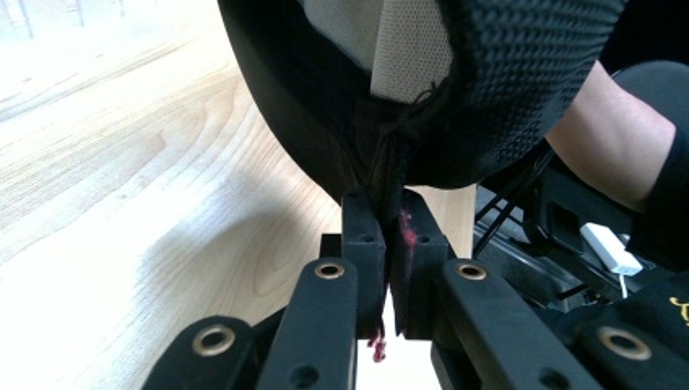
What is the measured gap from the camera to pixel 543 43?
0.224ft

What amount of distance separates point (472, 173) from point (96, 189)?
222 millimetres

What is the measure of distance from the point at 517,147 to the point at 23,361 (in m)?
0.210

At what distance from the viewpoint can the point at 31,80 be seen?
0.249 m

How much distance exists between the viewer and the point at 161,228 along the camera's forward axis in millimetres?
216

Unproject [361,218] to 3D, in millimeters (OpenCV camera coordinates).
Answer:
(4, 6, 92)

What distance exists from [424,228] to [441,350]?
0.091 ft

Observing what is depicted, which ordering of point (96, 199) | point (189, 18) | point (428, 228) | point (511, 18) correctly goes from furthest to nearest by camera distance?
point (189, 18) > point (96, 199) > point (428, 228) > point (511, 18)

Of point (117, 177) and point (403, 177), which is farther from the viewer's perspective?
point (117, 177)

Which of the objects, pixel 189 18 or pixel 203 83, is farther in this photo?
pixel 189 18

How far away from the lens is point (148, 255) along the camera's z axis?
0.660 ft

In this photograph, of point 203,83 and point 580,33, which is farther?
point 203,83

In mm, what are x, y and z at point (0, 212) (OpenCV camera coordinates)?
(-183, 9, 186)

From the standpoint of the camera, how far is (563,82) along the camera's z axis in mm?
78

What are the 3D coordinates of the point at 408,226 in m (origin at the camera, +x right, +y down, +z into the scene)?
(0.016, 0.008, 0.088)

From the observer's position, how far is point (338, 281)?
6.9cm

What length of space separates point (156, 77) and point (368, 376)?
292 mm

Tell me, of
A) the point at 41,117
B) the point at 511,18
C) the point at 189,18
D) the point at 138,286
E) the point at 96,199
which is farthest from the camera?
the point at 189,18

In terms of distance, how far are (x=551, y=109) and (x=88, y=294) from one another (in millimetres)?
214

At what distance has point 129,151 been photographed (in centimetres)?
24.3

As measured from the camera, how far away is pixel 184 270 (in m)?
0.203

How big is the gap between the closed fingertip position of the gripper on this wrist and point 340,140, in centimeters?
3.7

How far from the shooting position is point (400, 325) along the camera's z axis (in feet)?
0.287

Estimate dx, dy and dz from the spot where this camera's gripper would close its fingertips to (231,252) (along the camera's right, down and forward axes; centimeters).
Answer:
(-8.1, 2.9, 11.0)

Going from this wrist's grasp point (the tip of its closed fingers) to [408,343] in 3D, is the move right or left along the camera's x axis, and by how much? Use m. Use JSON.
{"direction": "right", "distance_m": 0.033}

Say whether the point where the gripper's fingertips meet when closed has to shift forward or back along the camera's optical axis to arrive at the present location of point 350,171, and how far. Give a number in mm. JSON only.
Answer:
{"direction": "forward", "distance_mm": 27}

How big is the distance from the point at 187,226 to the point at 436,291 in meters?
0.189
